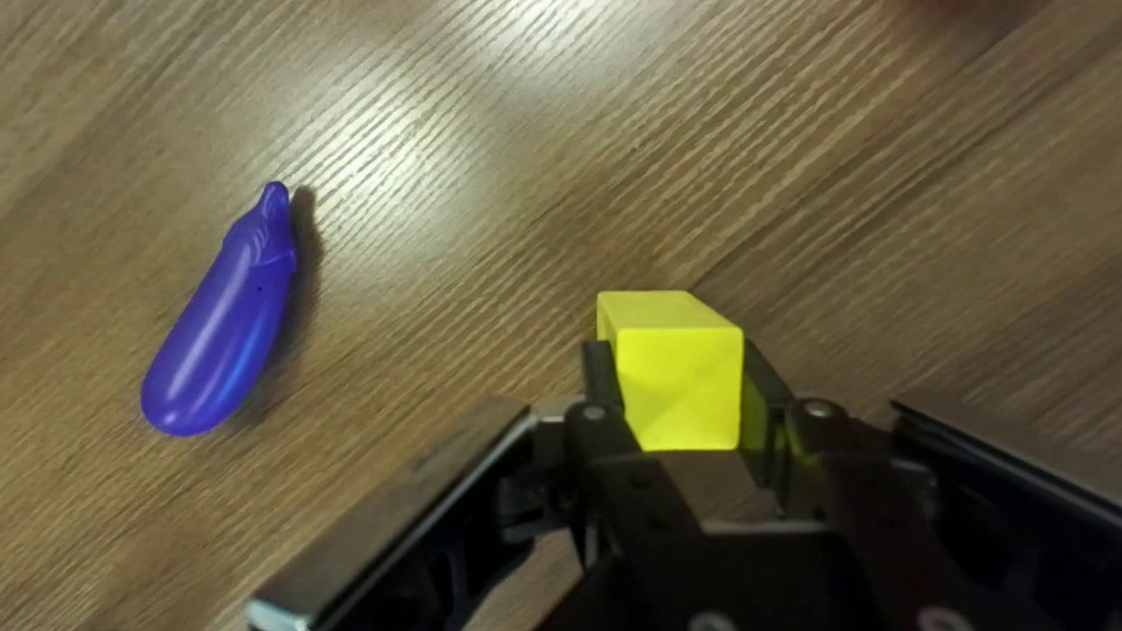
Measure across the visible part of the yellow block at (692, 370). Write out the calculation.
Actual size ≈ 3.0 cm
Endpoints: (616, 370), (742, 370)
Apparent size = 742 − 616 = 126 px
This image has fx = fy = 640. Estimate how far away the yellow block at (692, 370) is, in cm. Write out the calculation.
Distance from the camera = focal length × actual size ÷ apparent size = 640 × 3.0 ÷ 126 = 15.2 cm
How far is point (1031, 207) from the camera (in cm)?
20.0
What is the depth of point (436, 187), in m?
0.217
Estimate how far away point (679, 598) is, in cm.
7.4
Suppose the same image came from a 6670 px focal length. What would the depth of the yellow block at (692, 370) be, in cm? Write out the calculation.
Distance from the camera = focal length × actual size ÷ apparent size = 6670 × 3.0 ÷ 126 = 158.8 cm
